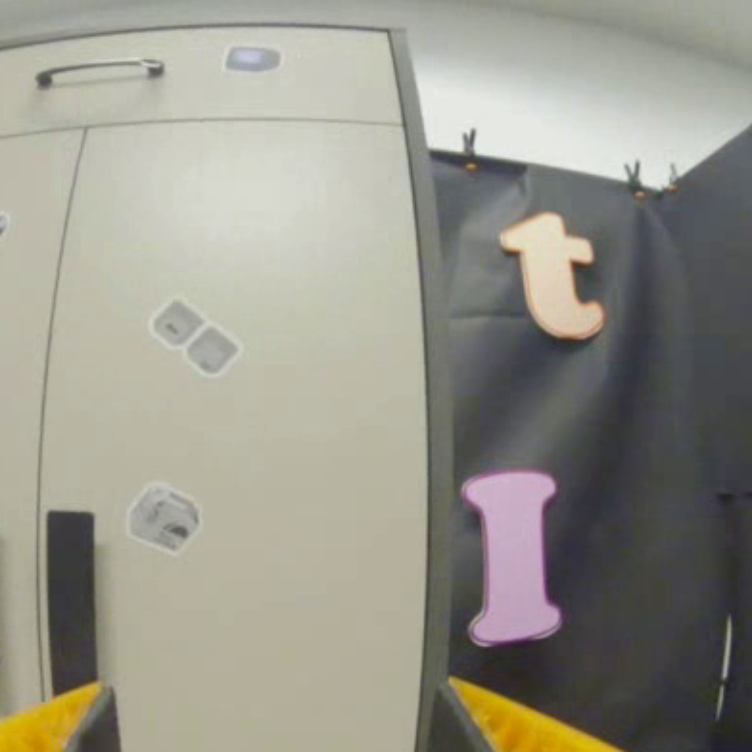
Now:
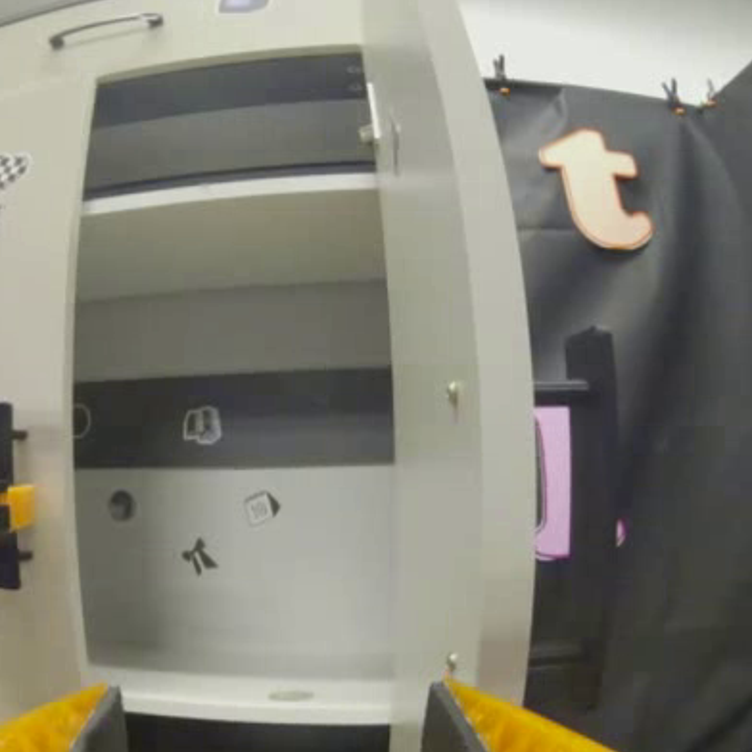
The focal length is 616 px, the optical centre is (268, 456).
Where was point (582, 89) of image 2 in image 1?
[548, 168]
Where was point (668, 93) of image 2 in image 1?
[630, 175]
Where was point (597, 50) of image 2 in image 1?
[569, 128]
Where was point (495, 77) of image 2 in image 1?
[463, 152]
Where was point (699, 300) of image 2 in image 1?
[644, 390]
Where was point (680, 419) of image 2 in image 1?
[618, 504]
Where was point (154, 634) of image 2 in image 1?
hidden
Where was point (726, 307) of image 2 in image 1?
[669, 395]
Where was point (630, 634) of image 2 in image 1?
[562, 711]
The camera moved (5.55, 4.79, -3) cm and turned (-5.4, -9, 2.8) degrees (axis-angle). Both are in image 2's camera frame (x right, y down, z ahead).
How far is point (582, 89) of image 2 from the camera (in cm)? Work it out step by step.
In image 1: (548, 168)
Lens distortion: too large to triangulate
Depth by eye ≈ 90.6 cm
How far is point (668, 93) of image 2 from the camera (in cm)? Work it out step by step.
In image 1: (630, 175)
Lens distortion: too large to triangulate
Depth by eye ≈ 86.6 cm
